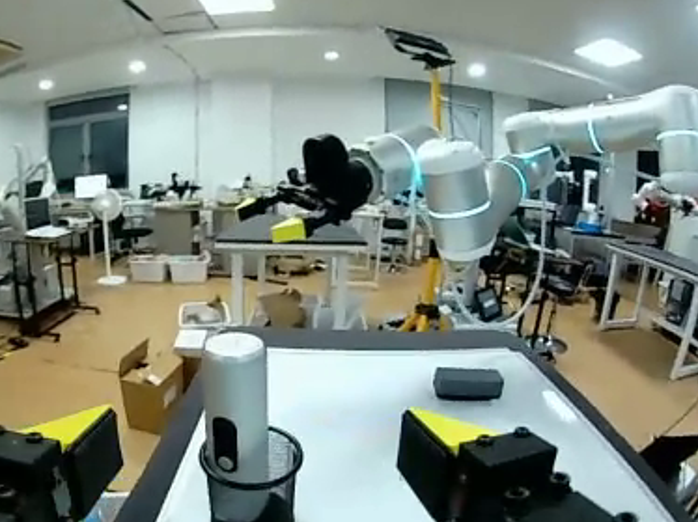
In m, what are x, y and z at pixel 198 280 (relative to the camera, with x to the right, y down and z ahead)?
(-1.498, 0.193, 3.751)

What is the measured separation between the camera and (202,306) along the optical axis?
2332mm

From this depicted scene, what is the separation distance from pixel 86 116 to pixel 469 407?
6429 millimetres

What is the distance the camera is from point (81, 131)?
4846 millimetres

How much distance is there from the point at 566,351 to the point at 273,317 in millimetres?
2181

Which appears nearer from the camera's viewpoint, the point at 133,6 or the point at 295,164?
the point at 133,6

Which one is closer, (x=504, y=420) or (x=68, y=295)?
(x=504, y=420)

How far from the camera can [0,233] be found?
2.119 m

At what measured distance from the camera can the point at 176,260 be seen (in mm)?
3765

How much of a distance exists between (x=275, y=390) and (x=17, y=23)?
3821 mm

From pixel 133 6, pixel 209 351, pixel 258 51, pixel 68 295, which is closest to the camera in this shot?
pixel 209 351

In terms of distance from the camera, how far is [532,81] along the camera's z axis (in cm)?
445.6

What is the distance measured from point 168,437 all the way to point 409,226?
180.54 inches

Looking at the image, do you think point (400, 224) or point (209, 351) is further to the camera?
point (400, 224)

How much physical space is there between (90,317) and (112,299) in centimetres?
48.6

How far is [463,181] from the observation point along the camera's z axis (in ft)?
1.788

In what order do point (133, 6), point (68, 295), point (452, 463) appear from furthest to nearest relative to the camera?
point (68, 295), point (133, 6), point (452, 463)

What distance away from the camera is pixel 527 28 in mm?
3039

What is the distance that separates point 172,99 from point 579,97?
5925 mm

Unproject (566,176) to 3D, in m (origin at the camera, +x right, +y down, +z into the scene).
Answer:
(3.237, -1.223, 5.065)

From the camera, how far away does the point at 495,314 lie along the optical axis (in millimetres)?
2287

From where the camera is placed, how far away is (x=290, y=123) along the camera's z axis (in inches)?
199.70

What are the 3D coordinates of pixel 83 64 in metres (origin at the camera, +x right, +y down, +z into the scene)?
(-2.970, -2.411, 3.441)
